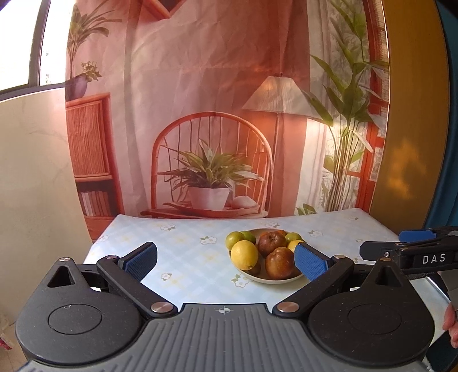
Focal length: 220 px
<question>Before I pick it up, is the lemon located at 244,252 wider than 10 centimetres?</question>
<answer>no</answer>
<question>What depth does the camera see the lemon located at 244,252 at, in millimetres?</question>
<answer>approx. 399 millimetres</answer>
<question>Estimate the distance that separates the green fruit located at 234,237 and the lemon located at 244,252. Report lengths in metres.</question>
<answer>approx. 0.057 metres</answer>
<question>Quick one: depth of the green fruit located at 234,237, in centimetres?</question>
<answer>approx. 45.1 centimetres</answer>
